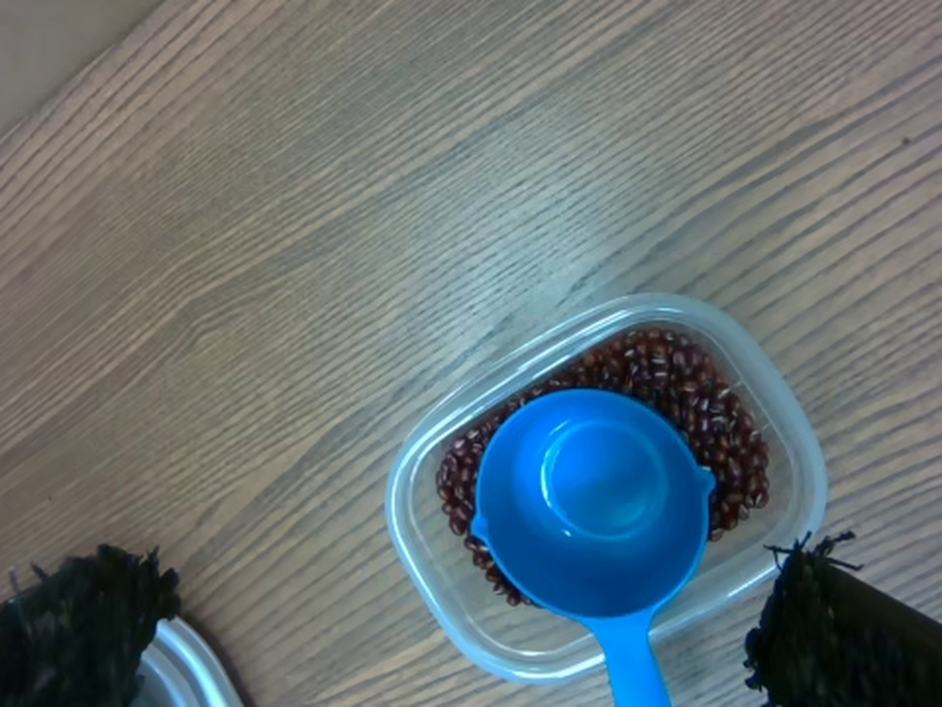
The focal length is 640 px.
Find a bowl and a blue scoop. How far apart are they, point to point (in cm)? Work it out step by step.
Bowl: at (523, 641), depth ≈ 26.0 cm
Blue scoop: at (593, 480), depth ≈ 27.2 cm
Offset across the image ≈ 7.1 cm
Depth offset = 27.2 - 26.0 = 1.2 cm
Total distance = √(offset across the image² + depth offset²) = √(7.1² + 1.2²) = 7.2 cm
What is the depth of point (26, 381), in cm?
37.6
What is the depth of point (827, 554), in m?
0.292
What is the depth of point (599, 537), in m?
0.266
